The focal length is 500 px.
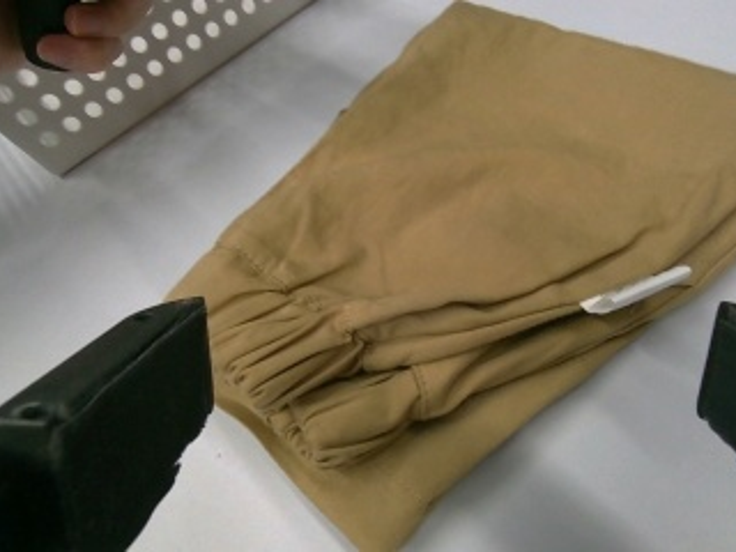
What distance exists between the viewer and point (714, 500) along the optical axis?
12.6 cm

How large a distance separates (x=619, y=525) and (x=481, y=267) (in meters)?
0.083

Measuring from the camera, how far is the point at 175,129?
0.316m

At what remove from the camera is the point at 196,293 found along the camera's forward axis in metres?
0.177

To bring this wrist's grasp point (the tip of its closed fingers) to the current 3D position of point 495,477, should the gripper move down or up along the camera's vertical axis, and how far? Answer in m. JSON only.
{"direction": "down", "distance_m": 0.054}

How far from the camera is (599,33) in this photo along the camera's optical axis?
25.1 cm

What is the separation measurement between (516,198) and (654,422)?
87 mm

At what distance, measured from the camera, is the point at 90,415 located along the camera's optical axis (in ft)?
0.200

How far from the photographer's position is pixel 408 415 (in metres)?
0.146

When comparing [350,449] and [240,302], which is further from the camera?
[240,302]

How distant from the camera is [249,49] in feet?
1.149

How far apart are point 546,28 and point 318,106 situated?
0.127 meters

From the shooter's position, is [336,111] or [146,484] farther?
[336,111]

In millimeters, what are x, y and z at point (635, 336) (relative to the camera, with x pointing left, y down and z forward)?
(-86, 20, 155)

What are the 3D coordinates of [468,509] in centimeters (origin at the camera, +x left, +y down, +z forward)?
(-3.0, 6.9, 14.5)

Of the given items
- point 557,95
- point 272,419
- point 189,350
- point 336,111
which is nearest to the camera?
point 189,350

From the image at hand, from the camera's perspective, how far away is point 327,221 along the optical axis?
0.192 meters

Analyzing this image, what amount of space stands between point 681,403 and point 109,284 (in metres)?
0.247

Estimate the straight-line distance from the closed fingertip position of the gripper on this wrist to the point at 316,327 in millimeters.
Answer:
51

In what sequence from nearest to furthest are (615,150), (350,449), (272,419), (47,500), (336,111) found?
(47,500) < (350,449) < (272,419) < (615,150) < (336,111)

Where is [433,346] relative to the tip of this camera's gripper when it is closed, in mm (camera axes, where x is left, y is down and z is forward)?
(-2, 14, 35)

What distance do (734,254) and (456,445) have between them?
0.351 ft

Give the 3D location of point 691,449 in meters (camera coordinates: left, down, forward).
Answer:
(-0.092, 0.049, 0.135)

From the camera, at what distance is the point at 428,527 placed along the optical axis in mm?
146

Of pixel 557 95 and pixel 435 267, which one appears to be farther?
pixel 557 95

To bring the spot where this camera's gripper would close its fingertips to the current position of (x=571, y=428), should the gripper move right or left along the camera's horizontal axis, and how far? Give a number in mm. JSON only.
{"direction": "right", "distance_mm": 45}

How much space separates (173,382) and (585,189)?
15.3 centimetres
